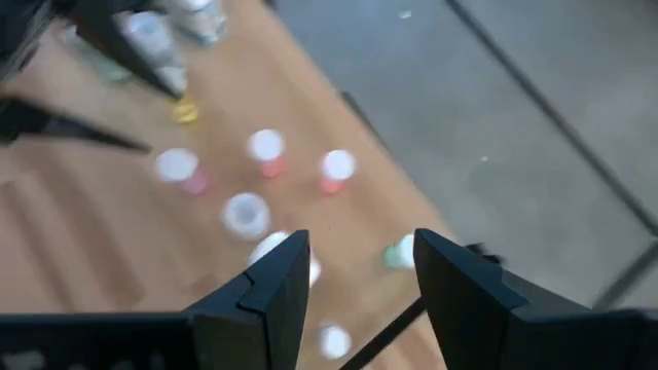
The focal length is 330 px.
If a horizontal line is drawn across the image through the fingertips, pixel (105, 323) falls below it.
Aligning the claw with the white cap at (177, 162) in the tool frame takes 13.9 cm to the left and 2.1 cm down.
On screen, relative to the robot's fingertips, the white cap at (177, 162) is higher.
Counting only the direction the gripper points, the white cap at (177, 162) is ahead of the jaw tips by 16.3 cm.
